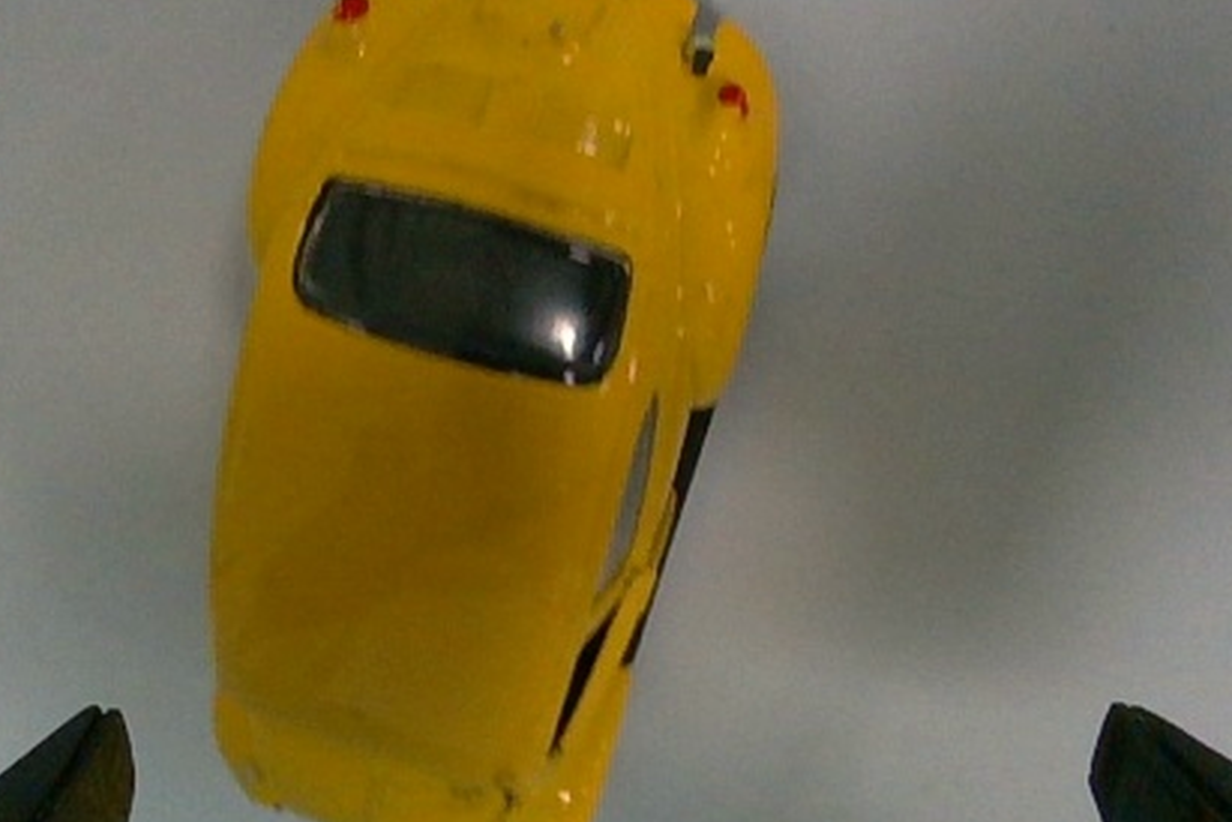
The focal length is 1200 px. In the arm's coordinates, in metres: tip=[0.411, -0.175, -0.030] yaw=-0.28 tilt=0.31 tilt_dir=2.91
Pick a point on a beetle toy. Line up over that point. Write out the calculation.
Beetle toy: at (472, 418)
Spot straight below the gripper: (589, 716)
Gap right in the picture ≈ -0.010 m
Gap up in the picture ≈ 0.027 m
Picture right, in the arm's axes = (cos(yaw), sin(yaw)) = (cos(-0.28), sin(-0.28)) = (0.961, -0.276)
Picture up, in the arm's axes = (-sin(yaw), cos(yaw)) = (0.276, 0.961)
Move = gap right × picture right + gap up × picture up = -0.010 × (0.961, -0.276) + 0.027 × (0.276, 0.961) = (-0.002, 0.029) m
Target = tip + move = (0.411, -0.175) + (-0.002, 0.029) = (0.409, -0.146) m
Distance to move = √((-0.002)² + 0.029²) = 0.029 m
Lined up to begin with (within 0.02 m)? 0.029 ≥ 0.02, so no
